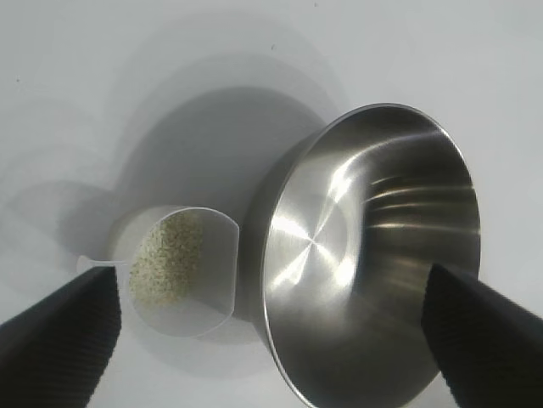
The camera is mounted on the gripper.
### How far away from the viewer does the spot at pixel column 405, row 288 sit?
14.5 inches

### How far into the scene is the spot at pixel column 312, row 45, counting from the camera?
15.5 inches

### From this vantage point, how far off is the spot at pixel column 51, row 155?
11.0 inches

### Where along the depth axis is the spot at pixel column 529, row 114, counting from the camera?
23.3 inches

